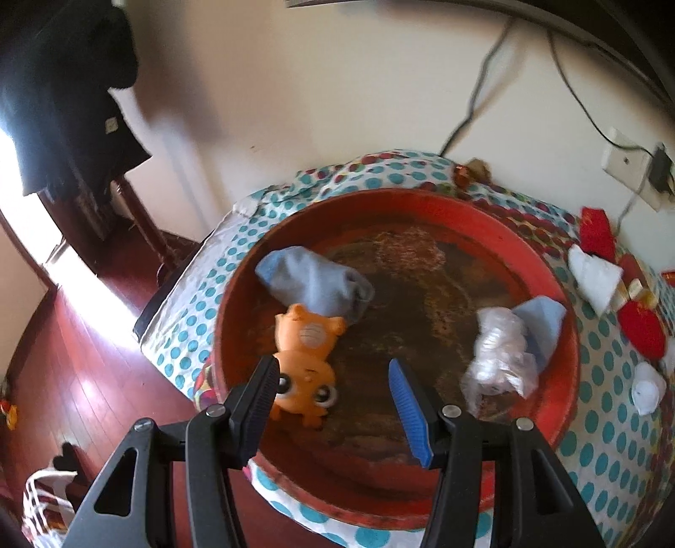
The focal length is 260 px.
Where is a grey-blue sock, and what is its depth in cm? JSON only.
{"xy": [314, 282], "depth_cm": 20.3}
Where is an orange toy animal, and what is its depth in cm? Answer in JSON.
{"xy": [306, 358], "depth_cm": 16.9}
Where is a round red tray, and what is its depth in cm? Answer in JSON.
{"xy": [524, 254], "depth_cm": 22.4}
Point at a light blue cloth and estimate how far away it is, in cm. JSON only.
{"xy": [544, 325], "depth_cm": 15.8}
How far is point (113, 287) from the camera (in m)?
1.197
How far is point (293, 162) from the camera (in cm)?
54.6
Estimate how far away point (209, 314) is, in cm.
43.1
